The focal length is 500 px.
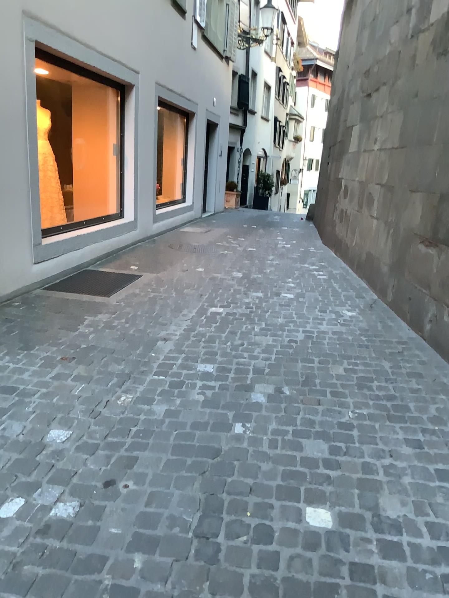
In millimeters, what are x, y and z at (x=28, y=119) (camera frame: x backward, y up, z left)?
(-3893, 1359, 1531)

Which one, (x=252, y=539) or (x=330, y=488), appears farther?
(x=330, y=488)

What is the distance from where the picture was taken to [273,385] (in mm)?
2793

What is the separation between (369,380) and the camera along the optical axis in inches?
112

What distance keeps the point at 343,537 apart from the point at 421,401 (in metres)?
1.15

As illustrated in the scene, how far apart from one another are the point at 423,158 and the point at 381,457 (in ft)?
8.85

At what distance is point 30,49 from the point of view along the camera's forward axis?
4035mm

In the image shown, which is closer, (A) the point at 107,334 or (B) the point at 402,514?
(B) the point at 402,514

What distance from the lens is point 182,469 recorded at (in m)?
2.03

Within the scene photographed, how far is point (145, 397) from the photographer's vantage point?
2625mm

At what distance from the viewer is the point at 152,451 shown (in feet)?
7.06

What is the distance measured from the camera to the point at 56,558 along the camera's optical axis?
1.57 meters

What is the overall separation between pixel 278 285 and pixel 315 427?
269cm

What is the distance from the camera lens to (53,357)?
3.03 metres

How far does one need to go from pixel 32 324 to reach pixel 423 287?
2.86 m

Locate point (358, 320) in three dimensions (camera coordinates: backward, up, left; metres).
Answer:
(-3.89, -0.22, -1.05)

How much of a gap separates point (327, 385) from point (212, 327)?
1.15m

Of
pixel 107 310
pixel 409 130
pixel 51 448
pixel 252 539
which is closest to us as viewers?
pixel 252 539

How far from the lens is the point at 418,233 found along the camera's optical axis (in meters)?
3.89

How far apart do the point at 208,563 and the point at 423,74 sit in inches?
159

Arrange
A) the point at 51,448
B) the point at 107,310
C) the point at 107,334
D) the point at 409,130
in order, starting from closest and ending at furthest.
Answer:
the point at 51,448 → the point at 107,334 → the point at 107,310 → the point at 409,130

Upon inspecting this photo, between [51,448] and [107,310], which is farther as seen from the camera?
[107,310]

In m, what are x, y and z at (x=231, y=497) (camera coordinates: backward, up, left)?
(-1.85, -0.76, -0.03)
